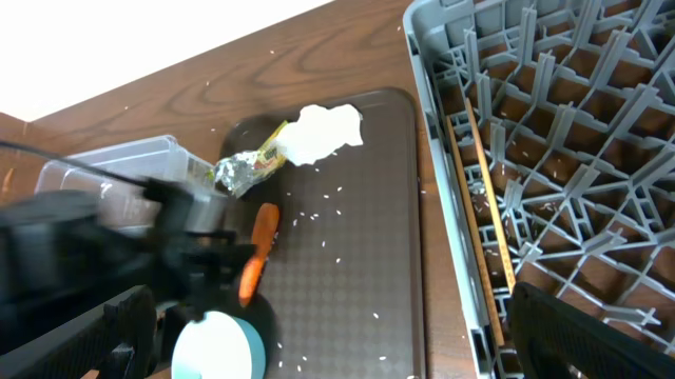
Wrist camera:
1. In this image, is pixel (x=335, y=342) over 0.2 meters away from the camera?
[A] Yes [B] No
A
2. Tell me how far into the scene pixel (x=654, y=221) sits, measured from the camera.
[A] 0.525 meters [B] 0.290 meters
B
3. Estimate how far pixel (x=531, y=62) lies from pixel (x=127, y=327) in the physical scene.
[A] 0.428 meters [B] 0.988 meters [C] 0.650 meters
A
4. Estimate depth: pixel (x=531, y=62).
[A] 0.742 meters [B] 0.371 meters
B
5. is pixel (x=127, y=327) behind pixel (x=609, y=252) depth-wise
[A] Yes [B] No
B
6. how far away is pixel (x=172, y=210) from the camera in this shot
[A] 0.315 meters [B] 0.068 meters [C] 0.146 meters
A
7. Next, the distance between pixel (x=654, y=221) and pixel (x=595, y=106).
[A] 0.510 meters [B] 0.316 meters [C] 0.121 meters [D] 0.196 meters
C
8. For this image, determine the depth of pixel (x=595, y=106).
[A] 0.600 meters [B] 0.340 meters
B
